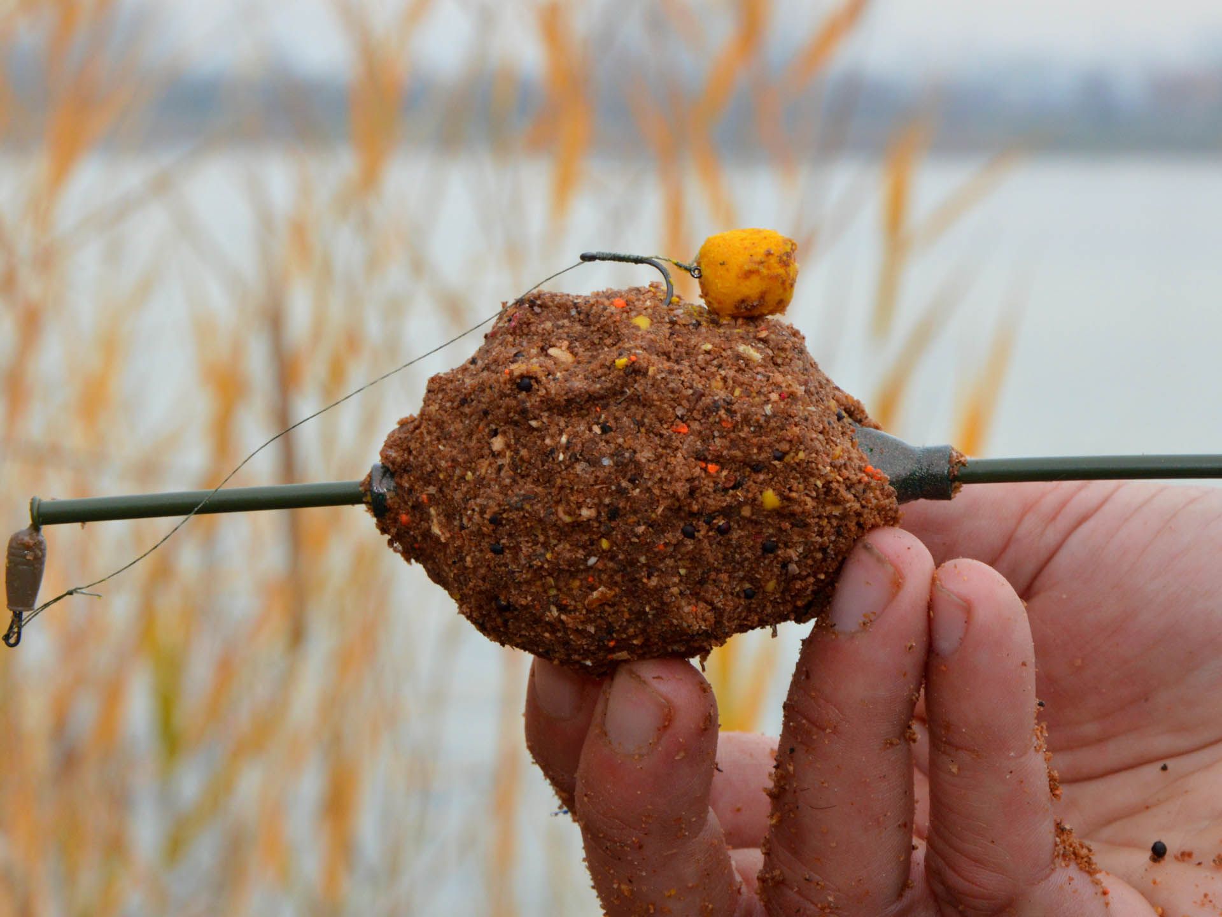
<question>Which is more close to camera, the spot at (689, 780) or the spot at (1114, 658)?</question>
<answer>It's the spot at (689, 780).</answer>
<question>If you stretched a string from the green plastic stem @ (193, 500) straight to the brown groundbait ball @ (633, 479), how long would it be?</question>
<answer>That's roughly 56 mm.</answer>
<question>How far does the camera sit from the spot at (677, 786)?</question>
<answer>230 mm from the camera.</answer>
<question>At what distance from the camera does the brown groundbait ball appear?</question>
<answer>Looks like 214 mm.</answer>
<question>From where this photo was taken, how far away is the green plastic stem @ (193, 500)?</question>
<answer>The green plastic stem @ (193, 500) sits about 219 mm away.</answer>
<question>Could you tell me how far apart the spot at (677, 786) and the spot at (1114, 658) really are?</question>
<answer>Just about 80 mm.</answer>
